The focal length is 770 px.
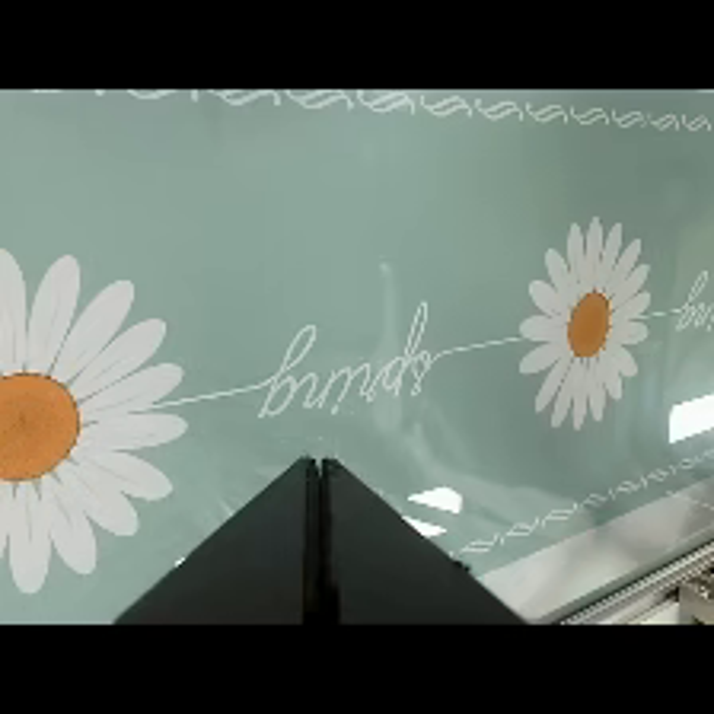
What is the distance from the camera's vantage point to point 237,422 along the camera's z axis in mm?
312

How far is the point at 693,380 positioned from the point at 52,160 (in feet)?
1.444

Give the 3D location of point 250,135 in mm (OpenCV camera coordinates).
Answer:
(-31, -89, 291)

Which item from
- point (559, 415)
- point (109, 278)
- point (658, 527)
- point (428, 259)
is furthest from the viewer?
point (658, 527)

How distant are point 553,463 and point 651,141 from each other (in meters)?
0.195

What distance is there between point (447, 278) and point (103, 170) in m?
0.171

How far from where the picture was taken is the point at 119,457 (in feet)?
0.933

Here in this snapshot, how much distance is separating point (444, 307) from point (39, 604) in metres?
0.217

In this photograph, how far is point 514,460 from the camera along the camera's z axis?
1.388ft

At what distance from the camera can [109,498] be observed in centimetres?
28.5

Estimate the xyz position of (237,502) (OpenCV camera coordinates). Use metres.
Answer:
(-0.040, 0.055, 0.319)

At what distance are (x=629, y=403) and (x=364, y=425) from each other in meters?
0.214

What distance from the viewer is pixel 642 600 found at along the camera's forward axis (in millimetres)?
526

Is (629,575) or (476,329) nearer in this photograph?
(476,329)

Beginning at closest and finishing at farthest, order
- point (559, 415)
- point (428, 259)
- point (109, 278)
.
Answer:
point (109, 278)
point (428, 259)
point (559, 415)

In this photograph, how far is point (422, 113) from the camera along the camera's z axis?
1.111 ft

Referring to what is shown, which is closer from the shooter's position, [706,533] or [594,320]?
[594,320]

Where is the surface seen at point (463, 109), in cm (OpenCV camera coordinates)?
(6.0, -12.0, 35.2)

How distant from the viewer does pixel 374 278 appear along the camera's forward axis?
1.115ft

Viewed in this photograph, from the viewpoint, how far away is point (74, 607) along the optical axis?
285 mm

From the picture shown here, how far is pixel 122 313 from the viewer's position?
0.902ft

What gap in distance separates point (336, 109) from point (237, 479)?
0.515 ft

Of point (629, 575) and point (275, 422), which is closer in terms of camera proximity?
point (275, 422)
